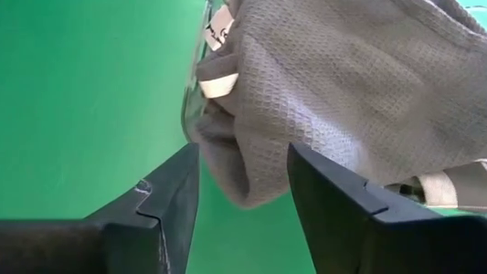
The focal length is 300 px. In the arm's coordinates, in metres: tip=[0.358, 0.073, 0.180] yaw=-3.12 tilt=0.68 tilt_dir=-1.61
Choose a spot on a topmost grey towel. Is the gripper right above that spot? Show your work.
Topmost grey towel: at (376, 79)
Going straight down, the gripper lands at: (235, 178)
Offset right in the image ≈ 0.091 m
Offset up in the image ≈ 0.064 m
Image right, in the arm's axes = (cos(yaw), sin(yaw)) = (cos(-3.12), sin(-3.12)) = (-1.000, -0.022)
Image up, in the arm's axes = (-sin(yaw), cos(yaw)) = (0.022, -1.000)
Move = offset right × image right + offset up × image up = 0.091 × (-1.000, -0.022) + 0.064 × (0.022, -1.000) = (-0.090, -0.066) m
Target = tip + move = (0.358, 0.073) + (-0.090, -0.066) = (0.268, 0.007) m
Length of the move = √((-0.090)² + (-0.066)²) = 0.112 m
Lined up (within 0.02 m)? 0.112 ≥ 0.02, so no
